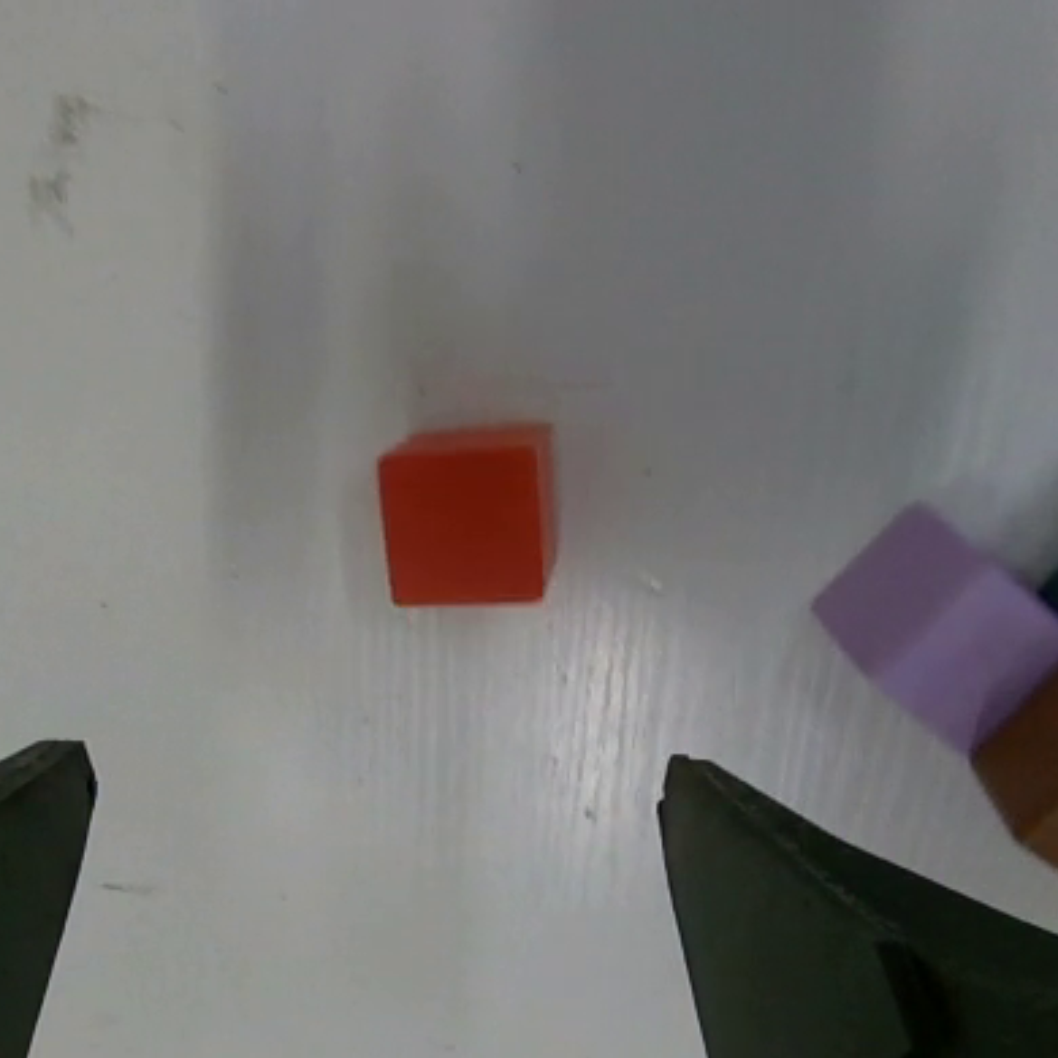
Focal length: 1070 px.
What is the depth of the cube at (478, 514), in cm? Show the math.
Actual size ≈ 3.1 cm
Edges: (385, 517), (553, 512)
Size in pixels = sqrt((553 - 385)^2 + (517 - 512)^2) = 168 px
Distance from the camera = focal length * actual size / size in pixels = 1070 * 3.1 / 168 = 19.7 cm
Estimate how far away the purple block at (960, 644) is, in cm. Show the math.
Actual size ≈ 4.0 cm
Edges: (866, 550), (1019, 703)
Size in pixels = sqrt((1019 - 866)^2 + (703 - 550)^2) = 216 px
Distance from the camera = focal length * actual size / size in pixels = 1070 * 4.0 / 216 = 19.8 cm
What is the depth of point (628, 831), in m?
0.244
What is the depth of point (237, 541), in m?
0.239
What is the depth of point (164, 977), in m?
0.286
